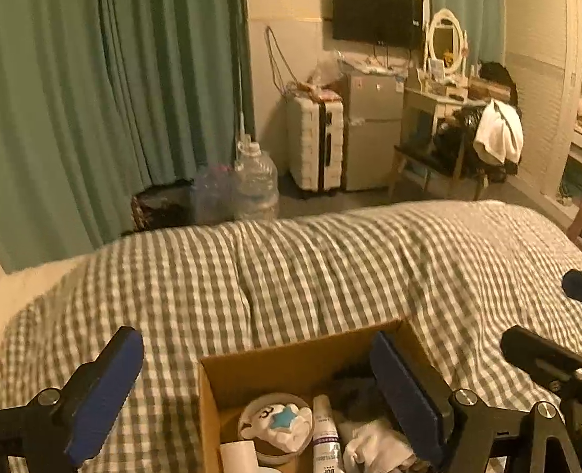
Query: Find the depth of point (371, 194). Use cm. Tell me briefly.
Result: The camera is 213.1 centimeters from point (371, 194).
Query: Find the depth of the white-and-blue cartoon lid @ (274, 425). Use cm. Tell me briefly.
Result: The camera is 28.0 centimeters from the white-and-blue cartoon lid @ (274, 425).
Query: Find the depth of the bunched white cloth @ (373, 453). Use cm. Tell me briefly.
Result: The camera is 25.4 centimeters from the bunched white cloth @ (373, 453).
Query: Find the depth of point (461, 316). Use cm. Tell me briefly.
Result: The camera is 38.1 centimeters from point (461, 316).
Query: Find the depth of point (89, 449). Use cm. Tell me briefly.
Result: The camera is 5.9 centimeters from point (89, 449).
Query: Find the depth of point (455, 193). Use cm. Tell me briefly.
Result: The camera is 157.3 centimeters from point (455, 193).
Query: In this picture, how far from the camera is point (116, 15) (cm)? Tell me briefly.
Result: Looks like 148.1 centimeters.
